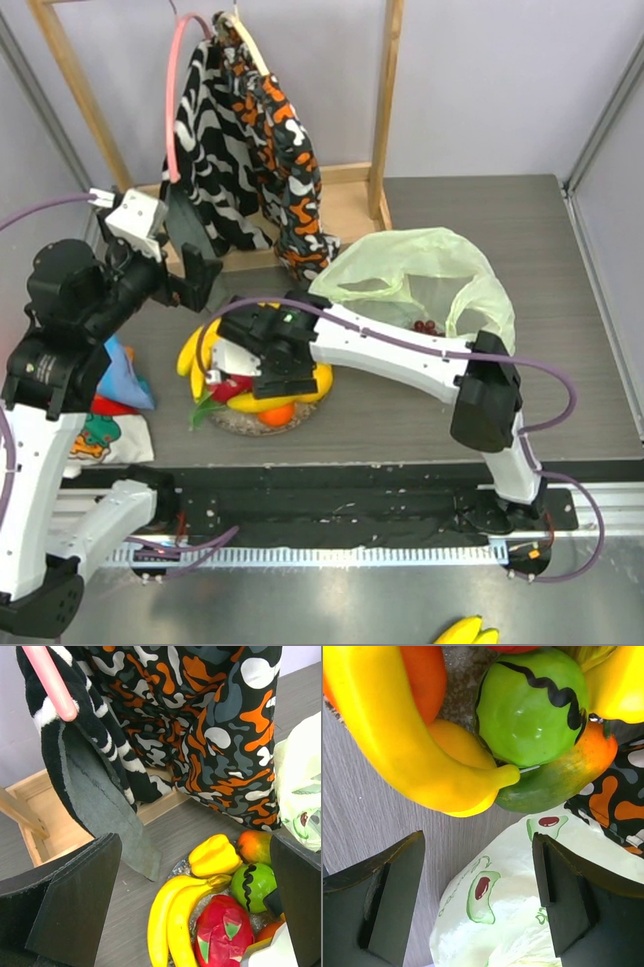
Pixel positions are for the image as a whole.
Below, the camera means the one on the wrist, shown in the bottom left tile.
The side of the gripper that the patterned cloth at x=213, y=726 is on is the right.
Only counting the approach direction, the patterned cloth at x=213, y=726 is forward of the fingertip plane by 8.2 inches.
